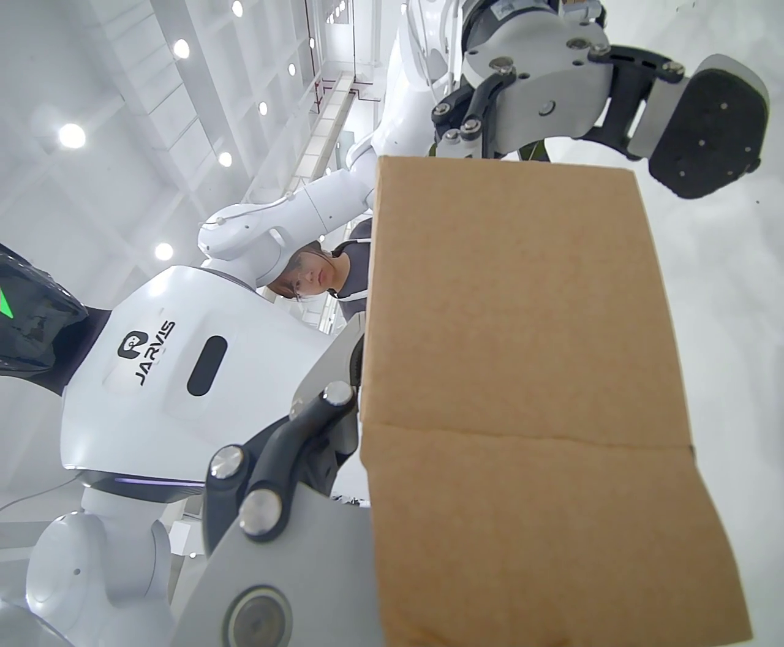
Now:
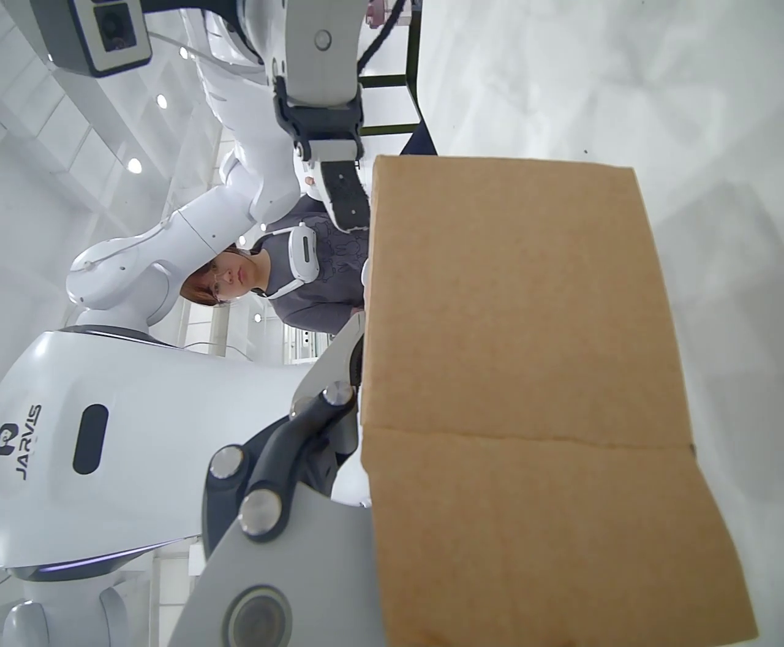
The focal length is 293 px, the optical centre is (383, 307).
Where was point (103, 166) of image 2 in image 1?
[199, 154]
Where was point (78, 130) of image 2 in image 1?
[186, 117]
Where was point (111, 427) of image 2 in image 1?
[227, 360]
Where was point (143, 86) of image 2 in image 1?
[250, 91]
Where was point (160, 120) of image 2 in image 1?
[257, 124]
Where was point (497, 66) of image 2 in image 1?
hidden
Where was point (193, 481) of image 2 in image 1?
hidden
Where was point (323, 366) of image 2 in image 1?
on the gripper
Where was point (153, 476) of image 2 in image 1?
[250, 415]
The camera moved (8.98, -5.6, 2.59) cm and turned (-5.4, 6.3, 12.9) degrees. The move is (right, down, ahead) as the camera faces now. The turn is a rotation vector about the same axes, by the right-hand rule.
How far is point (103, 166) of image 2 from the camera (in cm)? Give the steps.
Match in image 1: (199, 154)
Lens distortion: too large to triangulate
Depth ≈ 387.9 cm
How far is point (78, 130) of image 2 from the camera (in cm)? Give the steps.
Match in image 1: (186, 117)
Lens distortion: too large to triangulate
Depth ≈ 351.8 cm
